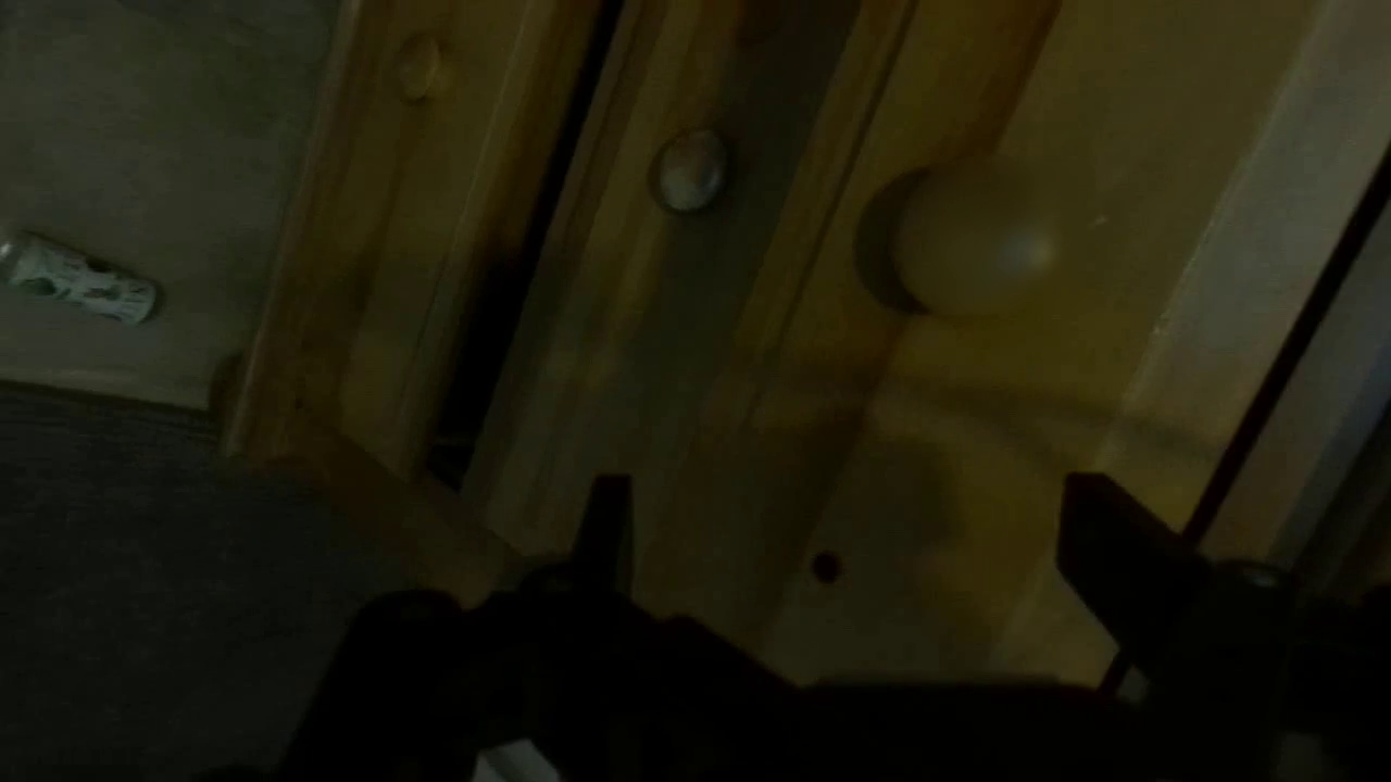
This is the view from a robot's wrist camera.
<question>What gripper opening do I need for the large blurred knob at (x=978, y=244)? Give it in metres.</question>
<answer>0.044 metres</answer>
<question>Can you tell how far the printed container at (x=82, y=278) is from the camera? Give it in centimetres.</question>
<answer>63.2 centimetres</answer>
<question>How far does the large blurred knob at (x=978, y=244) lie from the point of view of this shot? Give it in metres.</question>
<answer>0.211 metres</answer>
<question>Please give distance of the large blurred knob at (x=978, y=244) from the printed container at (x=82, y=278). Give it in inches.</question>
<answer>27.8 inches</answer>
